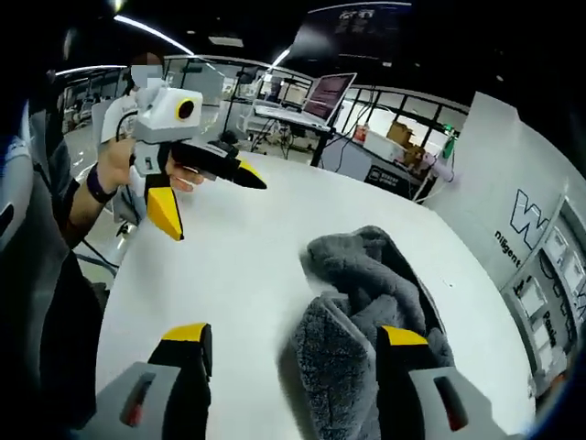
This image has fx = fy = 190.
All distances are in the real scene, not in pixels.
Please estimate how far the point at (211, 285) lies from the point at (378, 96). 4073 mm.
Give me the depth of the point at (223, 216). 418 mm.
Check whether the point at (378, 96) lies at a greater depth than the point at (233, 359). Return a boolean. True
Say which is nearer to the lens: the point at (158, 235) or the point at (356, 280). The point at (356, 280).
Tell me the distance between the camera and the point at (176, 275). 218 mm.
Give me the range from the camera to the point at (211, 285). 217 mm.
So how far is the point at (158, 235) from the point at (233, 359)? 282 mm.
